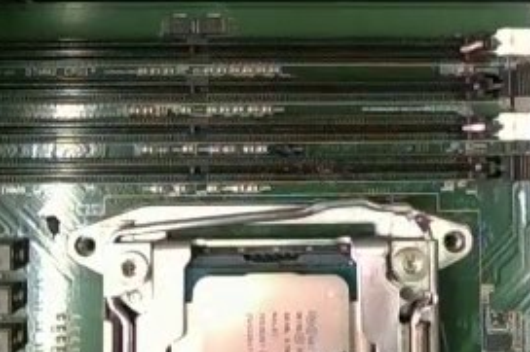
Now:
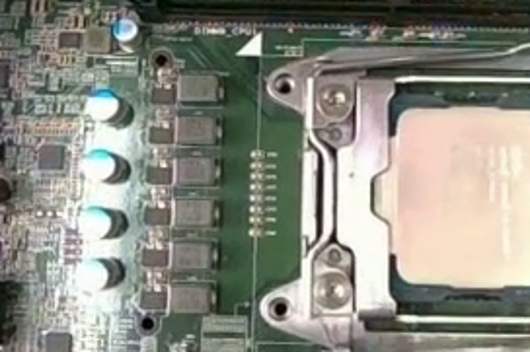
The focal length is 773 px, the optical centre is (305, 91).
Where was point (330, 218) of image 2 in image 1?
out of view
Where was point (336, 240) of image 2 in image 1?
out of view
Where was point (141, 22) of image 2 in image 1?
out of view
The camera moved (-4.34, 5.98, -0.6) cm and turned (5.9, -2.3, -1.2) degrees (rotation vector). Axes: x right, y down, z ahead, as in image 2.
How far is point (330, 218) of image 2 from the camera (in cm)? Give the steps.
Same point in image 1: out of view, so can't triangulate
Estimated depth ~ 18.8 cm
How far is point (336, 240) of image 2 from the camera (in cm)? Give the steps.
Same point in image 1: out of view, so can't triangulate
Estimated depth ~ 18.7 cm
